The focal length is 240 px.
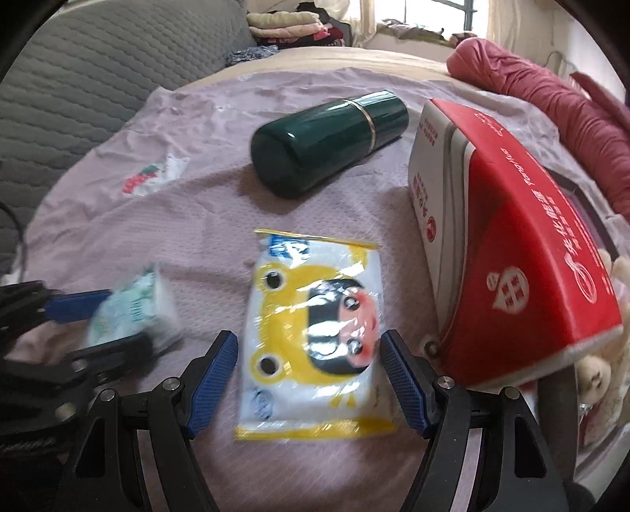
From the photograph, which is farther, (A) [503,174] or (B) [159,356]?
(B) [159,356]

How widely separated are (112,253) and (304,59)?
966 mm

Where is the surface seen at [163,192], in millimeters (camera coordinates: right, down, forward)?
(-141, -74, 194)

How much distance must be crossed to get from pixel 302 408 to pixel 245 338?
0.145 feet

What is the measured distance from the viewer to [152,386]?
0.352 feet

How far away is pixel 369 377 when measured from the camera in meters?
0.102

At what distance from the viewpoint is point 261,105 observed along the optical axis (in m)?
0.337

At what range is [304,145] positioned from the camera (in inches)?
6.23

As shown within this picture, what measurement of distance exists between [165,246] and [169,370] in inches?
3.76

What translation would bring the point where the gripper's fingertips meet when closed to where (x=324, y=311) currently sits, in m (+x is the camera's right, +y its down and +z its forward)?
(0.006, -0.016, -0.011)

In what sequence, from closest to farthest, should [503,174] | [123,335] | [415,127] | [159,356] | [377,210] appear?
[503,174]
[123,335]
[159,356]
[377,210]
[415,127]

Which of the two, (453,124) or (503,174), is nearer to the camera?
(503,174)

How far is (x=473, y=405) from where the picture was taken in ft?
0.199

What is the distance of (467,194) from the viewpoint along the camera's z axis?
0.093m

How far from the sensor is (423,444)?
8.6 cm

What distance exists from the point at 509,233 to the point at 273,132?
0.529 ft

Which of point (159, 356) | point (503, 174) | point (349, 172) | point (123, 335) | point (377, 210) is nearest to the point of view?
point (503, 174)

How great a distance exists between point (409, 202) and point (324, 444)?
0.181m

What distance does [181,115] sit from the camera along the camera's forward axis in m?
0.356

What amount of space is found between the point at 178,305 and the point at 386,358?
0.126 m

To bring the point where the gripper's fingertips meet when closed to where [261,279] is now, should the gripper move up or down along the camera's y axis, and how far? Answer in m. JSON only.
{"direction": "up", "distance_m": 0.031}

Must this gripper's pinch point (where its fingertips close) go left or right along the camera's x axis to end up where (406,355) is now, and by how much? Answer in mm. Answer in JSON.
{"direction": "right", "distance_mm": 38}

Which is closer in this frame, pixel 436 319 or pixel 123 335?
pixel 123 335

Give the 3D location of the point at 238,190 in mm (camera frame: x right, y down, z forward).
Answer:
(-64, -69, 200)

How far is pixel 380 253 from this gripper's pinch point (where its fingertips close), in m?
0.070

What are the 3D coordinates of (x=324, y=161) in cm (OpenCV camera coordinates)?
(1.0, -8.3, 17.5)

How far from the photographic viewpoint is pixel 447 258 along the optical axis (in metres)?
0.114
